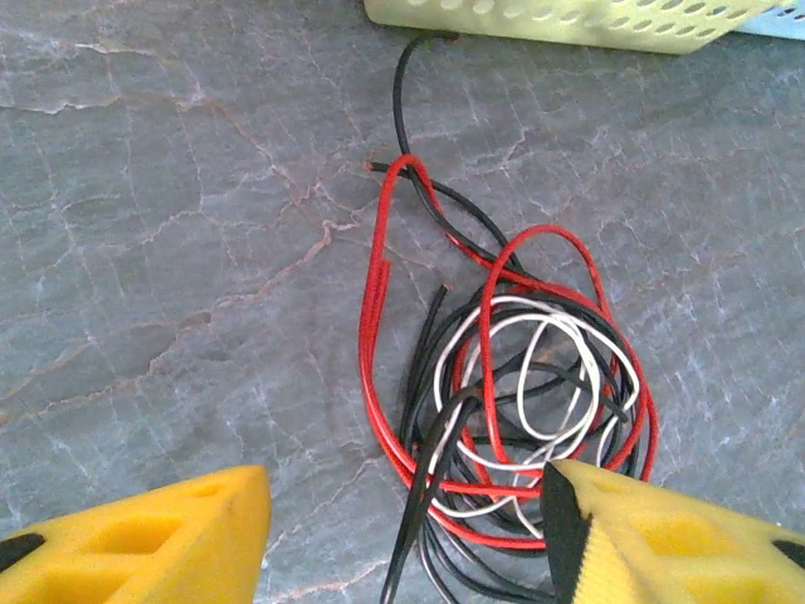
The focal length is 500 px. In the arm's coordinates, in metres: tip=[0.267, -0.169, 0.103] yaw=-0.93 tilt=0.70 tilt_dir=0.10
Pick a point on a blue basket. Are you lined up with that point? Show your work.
Blue basket: pixel (781, 22)
Where the gripper would land if lowered vertically: (304, 432)
Gap right in the image ≈ 0.265 m
Gap up in the image ≈ 0.215 m
Image right, in the arm's axes = (cos(yaw), sin(yaw)) = (cos(-0.93), sin(-0.93)) = (0.598, -0.802)
Image up, in the arm's axes = (-sin(yaw), cos(yaw)) = (0.802, 0.598)
Move = gap right · image right + gap up · image up = 0.265 · (0.598, -0.802) + 0.215 · (0.802, 0.598) = (0.331, -0.084) m
Target = tip + move = (0.267, -0.169) + (0.331, -0.084) = (0.598, -0.253) m
Length of the move = √(0.331² + (-0.084)²) = 0.341 m
Lined up (within 0.02 m)? 0.341 ≥ 0.02, so no
